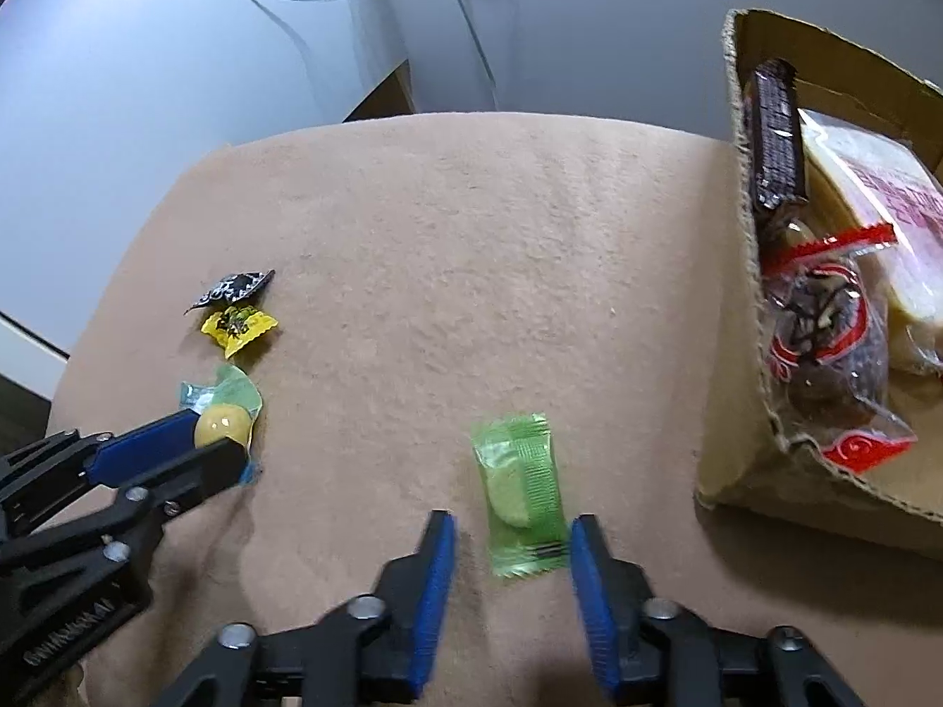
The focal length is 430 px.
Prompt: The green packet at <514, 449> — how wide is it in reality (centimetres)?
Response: My estimate is 1.9 cm.

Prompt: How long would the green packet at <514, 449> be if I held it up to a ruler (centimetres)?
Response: 4.4 cm end to end.

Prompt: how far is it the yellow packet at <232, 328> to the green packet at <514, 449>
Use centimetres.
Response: Somewhere around 12.9 cm.

